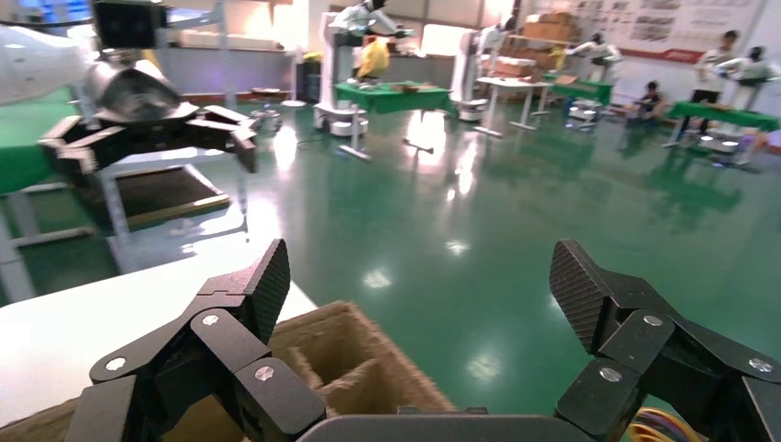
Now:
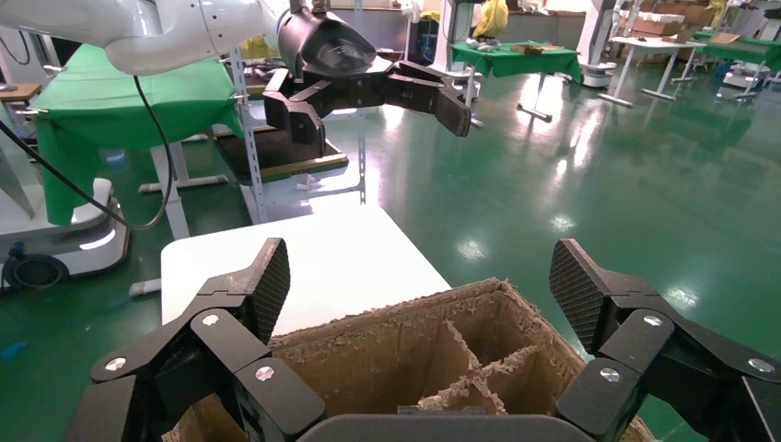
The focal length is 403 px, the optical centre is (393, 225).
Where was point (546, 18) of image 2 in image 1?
[423, 61]
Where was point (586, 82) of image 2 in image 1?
[461, 116]
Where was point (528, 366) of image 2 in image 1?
[371, 379]
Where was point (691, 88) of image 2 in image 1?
[548, 120]
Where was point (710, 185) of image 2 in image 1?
[569, 201]
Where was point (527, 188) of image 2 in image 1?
[416, 215]
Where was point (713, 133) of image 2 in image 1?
[567, 157]
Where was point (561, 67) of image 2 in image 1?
[437, 104]
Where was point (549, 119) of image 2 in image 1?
[431, 151]
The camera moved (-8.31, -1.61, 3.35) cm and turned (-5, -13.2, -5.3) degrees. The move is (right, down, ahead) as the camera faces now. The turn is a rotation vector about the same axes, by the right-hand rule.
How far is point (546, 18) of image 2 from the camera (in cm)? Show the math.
Match in image 1: (423, 61)
Lens distortion: small
Corrected for the turn = (423, 61) rotated by (5, 13.2, 5.3) degrees = (542, 17)
Shift in x = 542 - 546 = -4 px, too small to triangulate
Depth by eye ≈ 728.3 cm
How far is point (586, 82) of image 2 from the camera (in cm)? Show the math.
Match in image 1: (461, 116)
Lens distortion: small
Corrected for the turn = (461, 116) rotated by (5, 13.2, 5.3) degrees = (579, 80)
Shift in x = 579 - 586 = -7 px, too small to triangulate
Depth by eye ≈ 576.1 cm
